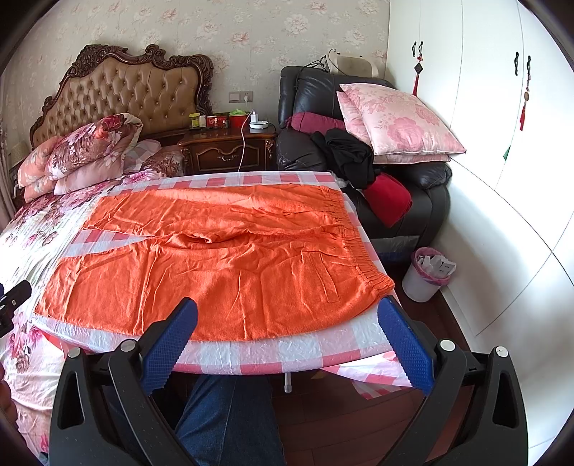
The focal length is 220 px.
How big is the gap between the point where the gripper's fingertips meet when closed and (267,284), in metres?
0.238

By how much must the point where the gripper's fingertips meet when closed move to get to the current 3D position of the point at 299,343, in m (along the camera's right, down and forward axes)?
(0.015, 0.115, 0.161)

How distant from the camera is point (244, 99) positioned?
1356 mm

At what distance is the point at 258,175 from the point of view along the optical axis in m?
0.679

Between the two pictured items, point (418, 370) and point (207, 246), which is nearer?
point (418, 370)

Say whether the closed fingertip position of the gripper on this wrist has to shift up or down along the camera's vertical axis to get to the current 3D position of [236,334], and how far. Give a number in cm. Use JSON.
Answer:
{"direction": "down", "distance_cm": 10.1}

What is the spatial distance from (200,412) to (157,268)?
0.283 m

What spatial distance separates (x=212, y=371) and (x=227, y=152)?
116.6 cm

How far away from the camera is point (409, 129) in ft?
2.604

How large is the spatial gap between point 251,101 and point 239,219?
4.311 feet

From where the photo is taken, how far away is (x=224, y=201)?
0.532 m

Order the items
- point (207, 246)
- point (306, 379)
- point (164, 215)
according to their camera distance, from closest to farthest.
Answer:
1. point (207, 246)
2. point (164, 215)
3. point (306, 379)

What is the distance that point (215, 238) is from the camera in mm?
417

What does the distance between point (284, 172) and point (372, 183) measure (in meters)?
0.364

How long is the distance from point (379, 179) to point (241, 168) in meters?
0.799

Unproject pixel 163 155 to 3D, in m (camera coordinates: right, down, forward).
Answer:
(-0.815, -0.535, 1.203)

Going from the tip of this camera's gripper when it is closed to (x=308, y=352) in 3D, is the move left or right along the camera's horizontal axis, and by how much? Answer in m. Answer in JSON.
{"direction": "right", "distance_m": 0.026}

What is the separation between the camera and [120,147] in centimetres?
98.0

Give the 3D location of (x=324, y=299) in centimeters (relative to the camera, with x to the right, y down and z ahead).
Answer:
(5.6, 9.8, 33.6)

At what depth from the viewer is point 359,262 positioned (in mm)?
399

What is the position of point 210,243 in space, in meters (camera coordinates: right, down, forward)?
(-0.156, 0.011, 0.420)

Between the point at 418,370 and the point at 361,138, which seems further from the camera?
the point at 361,138

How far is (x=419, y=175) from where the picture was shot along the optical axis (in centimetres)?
94.0

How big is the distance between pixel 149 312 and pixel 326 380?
2.447ft

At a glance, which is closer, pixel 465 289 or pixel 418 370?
pixel 418 370

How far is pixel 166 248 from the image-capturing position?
0.401 metres

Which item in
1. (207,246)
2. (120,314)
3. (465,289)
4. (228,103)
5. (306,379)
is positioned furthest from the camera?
(228,103)
